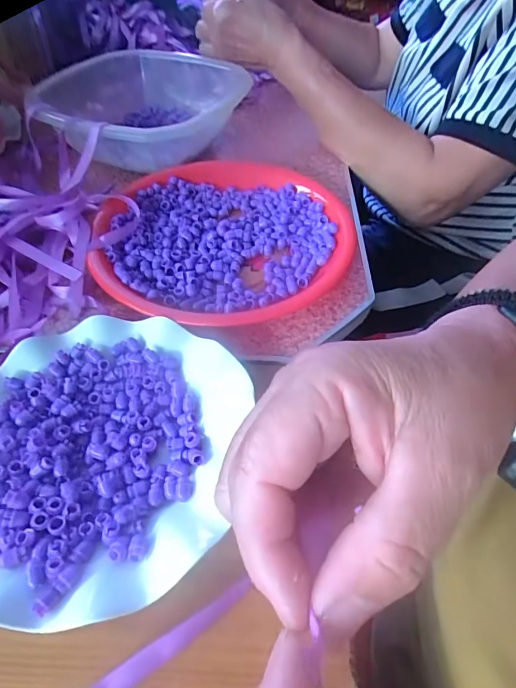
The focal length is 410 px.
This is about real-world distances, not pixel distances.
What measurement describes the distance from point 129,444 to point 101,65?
0.554 m

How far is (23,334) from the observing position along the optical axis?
1.000ft

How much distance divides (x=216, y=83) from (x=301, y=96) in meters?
0.123

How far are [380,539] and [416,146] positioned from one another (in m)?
0.460

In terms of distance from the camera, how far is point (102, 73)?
0.577 meters

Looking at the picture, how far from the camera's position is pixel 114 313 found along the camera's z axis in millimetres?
334

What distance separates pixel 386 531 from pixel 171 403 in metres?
0.186

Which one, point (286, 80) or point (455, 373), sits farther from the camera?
point (286, 80)

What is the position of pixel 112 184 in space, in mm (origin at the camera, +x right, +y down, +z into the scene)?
(-163, -180, 465)

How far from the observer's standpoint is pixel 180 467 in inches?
9.42

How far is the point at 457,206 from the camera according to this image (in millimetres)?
481

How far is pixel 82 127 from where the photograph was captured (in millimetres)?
397

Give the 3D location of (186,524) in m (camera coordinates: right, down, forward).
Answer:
(-0.038, 0.096, 0.220)

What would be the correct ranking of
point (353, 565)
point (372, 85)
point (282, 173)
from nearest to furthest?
point (353, 565)
point (282, 173)
point (372, 85)

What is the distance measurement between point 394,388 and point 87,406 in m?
0.209

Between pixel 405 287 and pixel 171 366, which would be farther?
pixel 405 287

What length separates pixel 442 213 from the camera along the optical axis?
0.481m

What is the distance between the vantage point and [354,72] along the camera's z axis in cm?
75.1

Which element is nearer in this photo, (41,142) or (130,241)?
(130,241)

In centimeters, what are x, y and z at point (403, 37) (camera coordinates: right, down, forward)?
(25.0, -52.7, 71.2)

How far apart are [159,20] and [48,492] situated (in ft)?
2.293

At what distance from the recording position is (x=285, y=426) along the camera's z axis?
0.370ft

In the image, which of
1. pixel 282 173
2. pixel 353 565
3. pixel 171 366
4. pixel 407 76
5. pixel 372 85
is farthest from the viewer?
pixel 372 85
